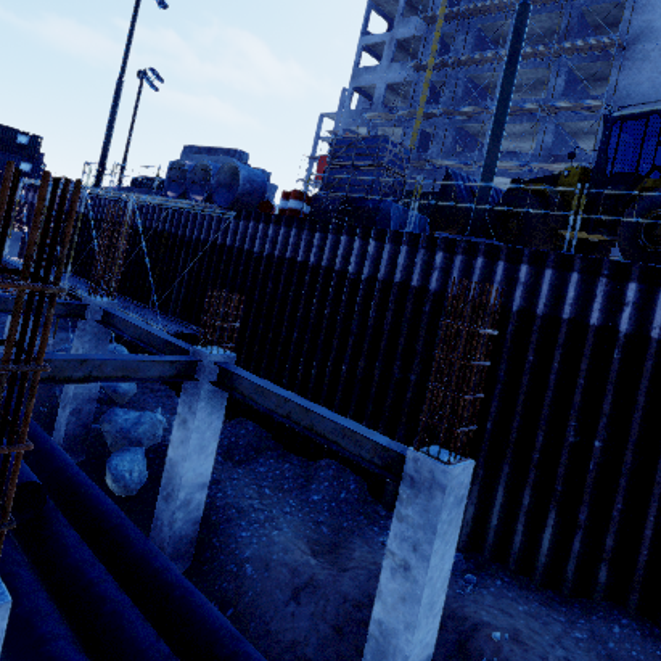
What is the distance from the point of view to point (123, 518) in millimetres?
9147

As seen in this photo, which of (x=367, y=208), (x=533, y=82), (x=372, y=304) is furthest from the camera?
(x=533, y=82)

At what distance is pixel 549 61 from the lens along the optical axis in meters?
33.2

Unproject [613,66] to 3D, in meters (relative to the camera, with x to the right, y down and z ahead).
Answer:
(18.25, -16.99, 30.39)

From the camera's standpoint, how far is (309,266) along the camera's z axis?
46.4 ft

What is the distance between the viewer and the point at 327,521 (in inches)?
455

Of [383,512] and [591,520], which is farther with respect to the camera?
[383,512]

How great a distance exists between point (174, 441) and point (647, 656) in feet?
27.2

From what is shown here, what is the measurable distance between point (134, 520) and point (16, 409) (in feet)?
32.1

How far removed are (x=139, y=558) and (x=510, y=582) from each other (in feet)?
20.9

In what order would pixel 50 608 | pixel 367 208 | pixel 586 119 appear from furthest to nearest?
pixel 586 119, pixel 367 208, pixel 50 608

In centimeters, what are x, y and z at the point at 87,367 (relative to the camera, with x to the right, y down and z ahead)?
(-369, 51, 824)

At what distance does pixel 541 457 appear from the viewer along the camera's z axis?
9.75m

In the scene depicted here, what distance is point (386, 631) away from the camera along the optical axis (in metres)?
6.58

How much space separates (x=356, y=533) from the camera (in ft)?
36.9

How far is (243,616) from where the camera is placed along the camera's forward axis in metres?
9.24

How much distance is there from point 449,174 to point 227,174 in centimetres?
808

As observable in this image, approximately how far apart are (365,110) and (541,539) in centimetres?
4210

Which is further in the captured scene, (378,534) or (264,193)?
(264,193)

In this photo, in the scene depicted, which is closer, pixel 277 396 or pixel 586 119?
pixel 277 396

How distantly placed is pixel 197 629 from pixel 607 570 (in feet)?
21.7

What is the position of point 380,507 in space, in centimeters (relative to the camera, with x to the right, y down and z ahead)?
(116, 390, 1203)

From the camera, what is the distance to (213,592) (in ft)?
32.1
